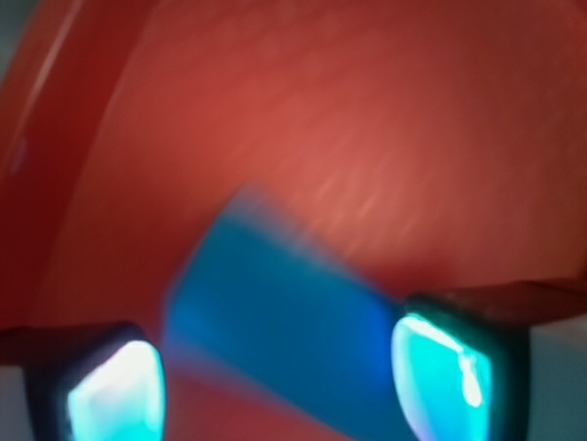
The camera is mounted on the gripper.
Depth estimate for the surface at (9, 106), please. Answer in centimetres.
7.2
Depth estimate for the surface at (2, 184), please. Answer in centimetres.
7.2
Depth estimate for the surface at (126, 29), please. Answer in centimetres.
8.5
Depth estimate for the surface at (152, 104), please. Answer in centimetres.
8.9
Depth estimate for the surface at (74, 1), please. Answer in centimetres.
7.4
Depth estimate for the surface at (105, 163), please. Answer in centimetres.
8.8
